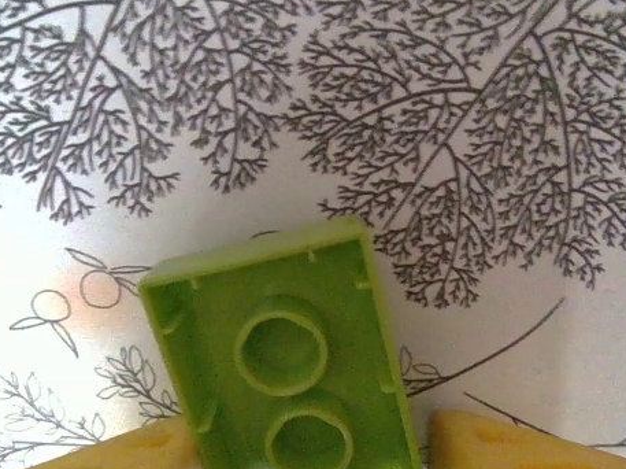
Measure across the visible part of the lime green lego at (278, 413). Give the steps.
True size ≈ 3.2 cm
Opposite edges: (193, 433), (402, 386)
Size in pixels = √((402 − 193)² + (433 − 386)²) = 214 px
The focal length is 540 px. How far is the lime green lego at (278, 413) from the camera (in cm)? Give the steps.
Distance = focal length × true size / size in pixels = 540 × 3.2 / 214 = 8.1 cm
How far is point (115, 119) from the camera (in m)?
0.08
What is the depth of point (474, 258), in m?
0.09
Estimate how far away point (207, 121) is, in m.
0.08
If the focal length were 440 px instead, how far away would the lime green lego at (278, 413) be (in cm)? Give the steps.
Distance = focal length × true size / size in pixels = 440 × 3.2 / 214 = 6.6 cm
